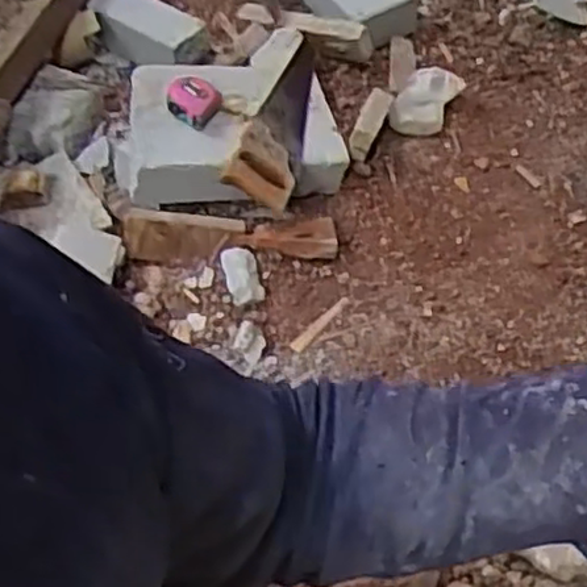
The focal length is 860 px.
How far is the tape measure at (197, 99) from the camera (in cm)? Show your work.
Opposite edges: (171, 81), (212, 118)
True size ≈ 7.4 cm
Size in pixels = √((212 - 171)² + (118 - 81)²) = 55 px
Distance = focal length × true size / size in pixels = 860 × 7.4 / 55 = 115.7 cm
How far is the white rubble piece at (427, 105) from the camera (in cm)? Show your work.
Opposite edges: (443, 68), (406, 135)
True size ≈ 11.9 cm
Size in pixels = √((443 - 406)² + (135 - 68)²) = 77 px
Distance = focal length × true size / size in pixels = 860 × 11.9 / 77 = 132.9 cm
